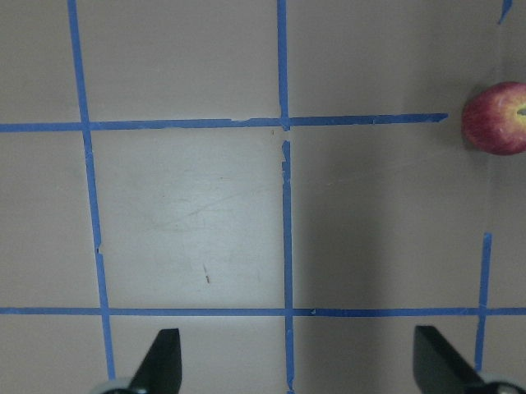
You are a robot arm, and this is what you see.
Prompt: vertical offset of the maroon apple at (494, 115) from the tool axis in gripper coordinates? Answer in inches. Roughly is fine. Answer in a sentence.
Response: The gripper's vertical error to the maroon apple at (494, 115), expressed in its own frame, is 5 in up.

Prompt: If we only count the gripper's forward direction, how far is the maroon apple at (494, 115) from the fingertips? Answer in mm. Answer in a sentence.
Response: The approach depth from the fingertips to the maroon apple at (494, 115) is about 238 mm.

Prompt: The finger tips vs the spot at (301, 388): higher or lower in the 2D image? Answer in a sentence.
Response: The finger tips are higher in the 2D image.

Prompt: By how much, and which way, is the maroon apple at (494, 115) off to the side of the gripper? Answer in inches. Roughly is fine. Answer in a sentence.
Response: With respect to the gripper tips, the lateral displacement of the maroon apple at (494, 115) is 9 in right.

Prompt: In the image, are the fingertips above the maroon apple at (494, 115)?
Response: No.

